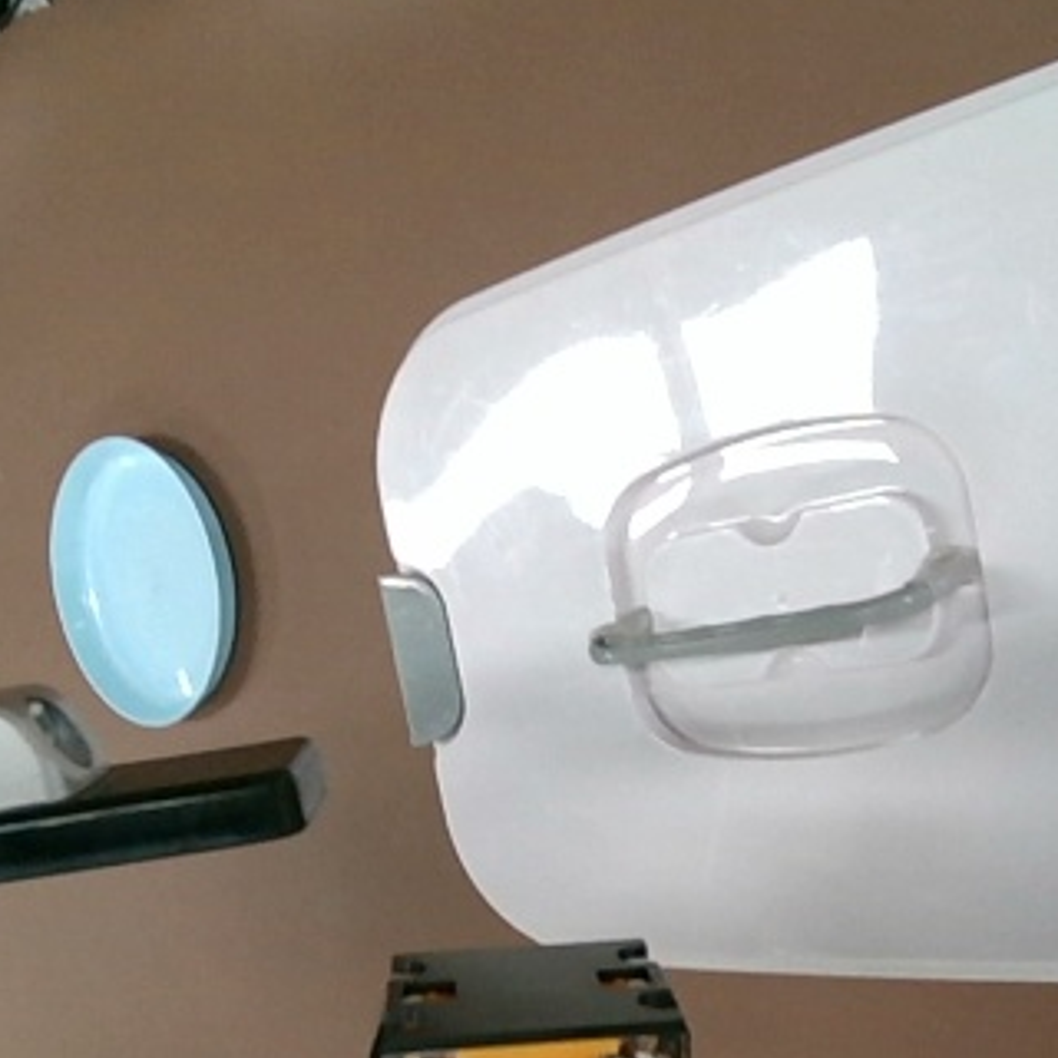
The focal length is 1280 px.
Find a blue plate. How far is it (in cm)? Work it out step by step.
Pixel: (143, 580)
Opposite edges: (142, 444), (142, 725)
Apparent size = 725 - 444 = 281 px
Physical size ≈ 18.5 cm
Depth = focal length · physical size / apparent size = 1280 · 18.5 / 281 = 84.3 cm
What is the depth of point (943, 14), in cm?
47.1
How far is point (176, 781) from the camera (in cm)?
23.0
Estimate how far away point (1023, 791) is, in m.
0.35
